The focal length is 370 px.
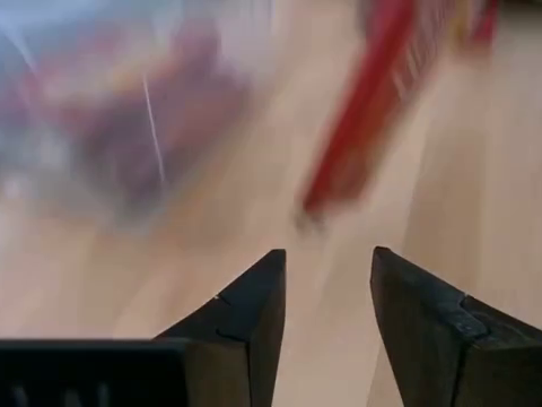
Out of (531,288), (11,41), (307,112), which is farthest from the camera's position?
(307,112)

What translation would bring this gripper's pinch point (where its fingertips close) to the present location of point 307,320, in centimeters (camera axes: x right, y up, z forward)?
(0.3, -4.5, 9.5)

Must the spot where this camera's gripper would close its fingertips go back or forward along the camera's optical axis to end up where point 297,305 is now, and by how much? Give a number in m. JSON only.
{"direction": "forward", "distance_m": 0.101}

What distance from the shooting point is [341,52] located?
393 mm

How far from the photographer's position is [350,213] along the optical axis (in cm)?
25.1

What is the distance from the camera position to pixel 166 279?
223 mm

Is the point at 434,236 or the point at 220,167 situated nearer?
the point at 434,236

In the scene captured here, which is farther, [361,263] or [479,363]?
[361,263]

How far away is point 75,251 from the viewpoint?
23.8 cm

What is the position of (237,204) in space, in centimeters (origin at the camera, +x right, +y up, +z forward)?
(-2.3, 0.0, 26.0)

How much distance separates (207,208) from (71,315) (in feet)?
0.333

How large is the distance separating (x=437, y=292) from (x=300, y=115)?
0.269m

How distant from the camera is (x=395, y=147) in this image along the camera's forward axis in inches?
11.56

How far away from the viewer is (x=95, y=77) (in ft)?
0.539

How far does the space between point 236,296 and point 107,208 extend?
0.678 feet

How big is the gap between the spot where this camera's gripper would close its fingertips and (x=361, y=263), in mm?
124

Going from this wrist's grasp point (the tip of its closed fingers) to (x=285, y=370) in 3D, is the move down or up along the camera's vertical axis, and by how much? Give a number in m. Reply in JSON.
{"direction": "down", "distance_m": 0.066}

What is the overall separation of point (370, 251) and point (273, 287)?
0.164 m

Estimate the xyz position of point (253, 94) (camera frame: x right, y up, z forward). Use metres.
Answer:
(-0.016, 0.101, 0.341)

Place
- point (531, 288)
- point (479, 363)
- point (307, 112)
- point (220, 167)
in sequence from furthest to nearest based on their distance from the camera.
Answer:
1. point (307, 112)
2. point (220, 167)
3. point (531, 288)
4. point (479, 363)

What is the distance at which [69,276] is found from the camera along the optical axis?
227 mm

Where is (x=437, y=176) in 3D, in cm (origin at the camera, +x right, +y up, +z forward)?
(12.7, 2.0, 27.0)

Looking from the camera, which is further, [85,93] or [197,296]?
[197,296]

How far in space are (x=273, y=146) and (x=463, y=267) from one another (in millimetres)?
165

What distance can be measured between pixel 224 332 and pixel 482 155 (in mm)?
293

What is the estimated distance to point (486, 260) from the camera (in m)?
0.222

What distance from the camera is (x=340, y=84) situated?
0.354 m
